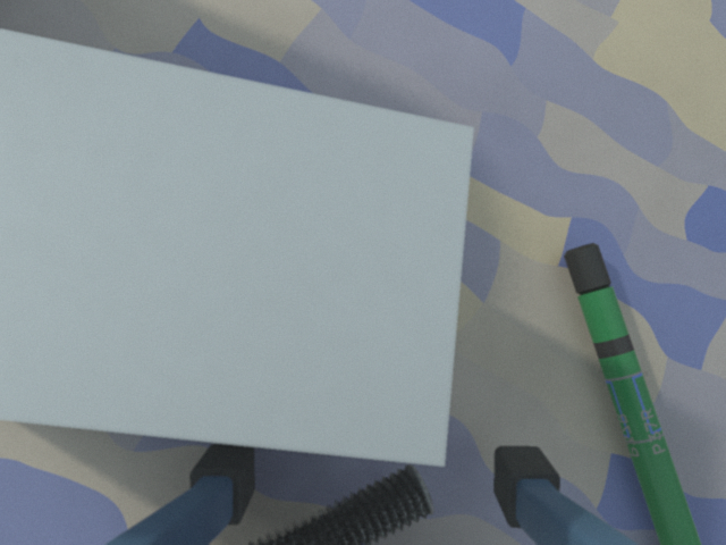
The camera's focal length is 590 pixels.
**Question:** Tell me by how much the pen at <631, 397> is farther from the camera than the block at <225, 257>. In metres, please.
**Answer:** 0.074 meters.

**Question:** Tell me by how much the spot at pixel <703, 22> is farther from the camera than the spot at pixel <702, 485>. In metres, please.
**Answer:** 0.029 meters.

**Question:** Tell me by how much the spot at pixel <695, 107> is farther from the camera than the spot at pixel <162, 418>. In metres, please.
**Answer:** 0.110 meters.

